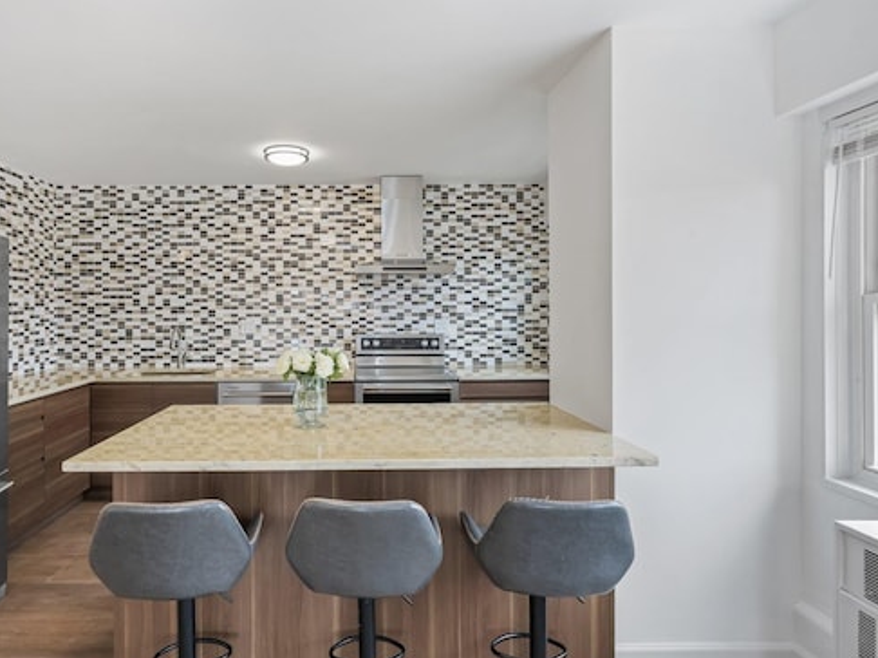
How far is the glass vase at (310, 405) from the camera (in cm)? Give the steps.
Edges: (310, 376), (310, 428)
Physical size ≈ 23.4 cm
Apparent size = 428 - 376 = 52 px
Focal length ≈ 600 px
Distance from the camera = focal length · physical size / apparent size = 600 · 23.4 / 52 = 270.0 cm
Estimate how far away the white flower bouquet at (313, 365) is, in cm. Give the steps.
Edges: (277, 363), (351, 366)
Physical size ≈ 32.4 cm
Apparent size = √((351 - 277)² + (366 - 363)²) = 74 px
Distance from the camera = focal length · physical size / apparent size = 600 · 32.4 / 74 = 262.7 cm
